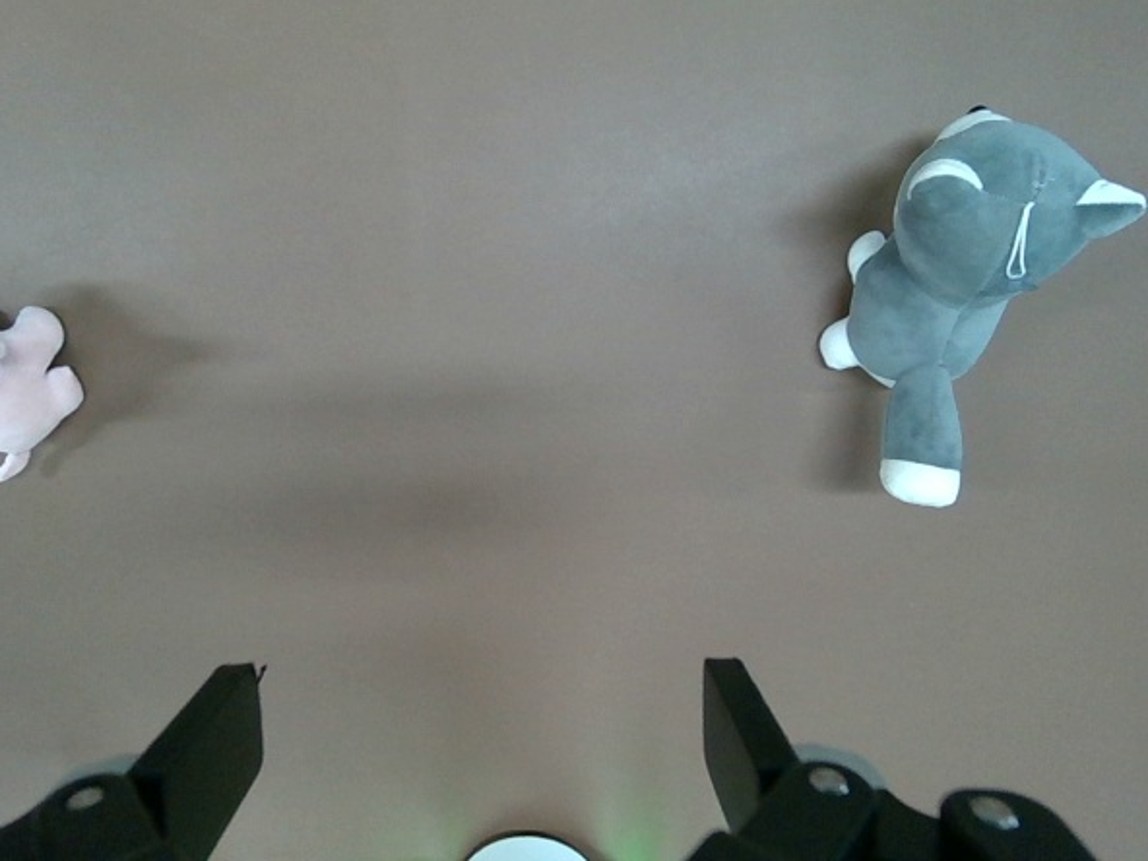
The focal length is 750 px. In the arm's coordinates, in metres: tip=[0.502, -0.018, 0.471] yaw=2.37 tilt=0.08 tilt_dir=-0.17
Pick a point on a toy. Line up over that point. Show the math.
Toy: pixel (999, 202)
Where the gripper would land: (549, 378)
Gap right in the image: about 0.279 m
Gap up in the image: about 0.128 m
Image right, in the arm's axes = (cos(yaw), sin(yaw)) = (cos(2.37), sin(2.37)) = (-0.717, 0.697)
Image up, in the arm's axes = (-sin(yaw), cos(yaw)) = (-0.697, -0.717)
Move = gap right * image right + gap up * image up = 0.279 * (-0.717, 0.697) + 0.128 * (-0.697, -0.717) = (-0.289, 0.103) m
Target = tip + move = (0.502, -0.018) + (-0.289, 0.103) = (0.213, 0.085) m
Distance to move = sqrt((-0.289)^2 + 0.103^2) = 0.307 m
Already lined up (within 0.02 m)? 0.307 >= 0.02, so no
